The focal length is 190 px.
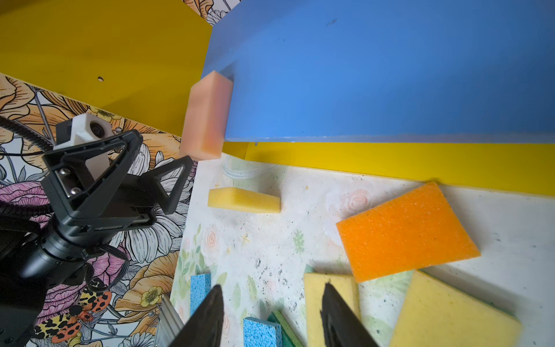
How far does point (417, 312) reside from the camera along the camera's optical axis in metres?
0.189

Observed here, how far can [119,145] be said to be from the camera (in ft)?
0.592

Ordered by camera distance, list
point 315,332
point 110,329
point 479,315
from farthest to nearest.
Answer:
point 110,329, point 315,332, point 479,315

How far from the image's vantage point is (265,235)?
37.4cm

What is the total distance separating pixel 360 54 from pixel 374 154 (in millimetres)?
138

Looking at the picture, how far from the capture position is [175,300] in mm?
587

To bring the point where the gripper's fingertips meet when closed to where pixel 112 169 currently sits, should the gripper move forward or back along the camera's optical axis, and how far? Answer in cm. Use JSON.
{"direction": "forward", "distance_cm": 7.9}

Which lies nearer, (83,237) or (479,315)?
(479,315)

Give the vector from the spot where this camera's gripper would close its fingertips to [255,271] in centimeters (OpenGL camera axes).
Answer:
(-3.1, -10.7, -28.0)

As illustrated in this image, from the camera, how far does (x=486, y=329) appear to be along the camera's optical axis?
158 millimetres

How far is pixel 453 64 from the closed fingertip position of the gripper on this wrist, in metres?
0.145

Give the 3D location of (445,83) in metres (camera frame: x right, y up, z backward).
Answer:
(0.091, 0.049, -0.102)

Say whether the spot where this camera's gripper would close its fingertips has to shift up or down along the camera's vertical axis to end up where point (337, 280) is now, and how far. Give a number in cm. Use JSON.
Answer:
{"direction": "down", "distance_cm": 6.4}

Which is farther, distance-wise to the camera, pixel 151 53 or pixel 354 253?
pixel 151 53

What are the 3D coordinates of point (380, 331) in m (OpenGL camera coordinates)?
(0.125, -0.158, -0.223)

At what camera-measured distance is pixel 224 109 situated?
25.7cm

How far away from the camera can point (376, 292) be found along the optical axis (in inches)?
9.11

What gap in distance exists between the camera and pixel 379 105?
0.406 feet

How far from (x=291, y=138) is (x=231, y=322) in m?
0.391

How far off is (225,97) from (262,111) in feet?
0.259

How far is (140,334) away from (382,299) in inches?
29.63

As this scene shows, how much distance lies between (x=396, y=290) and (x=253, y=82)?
277mm

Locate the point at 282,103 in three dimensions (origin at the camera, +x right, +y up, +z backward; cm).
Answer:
(1.0, 7.2, -18.8)

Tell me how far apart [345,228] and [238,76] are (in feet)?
0.770

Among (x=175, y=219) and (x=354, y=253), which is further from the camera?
(x=175, y=219)

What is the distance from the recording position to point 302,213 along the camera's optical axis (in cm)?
32.3

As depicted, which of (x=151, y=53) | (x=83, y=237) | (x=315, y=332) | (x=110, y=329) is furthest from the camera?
(x=110, y=329)
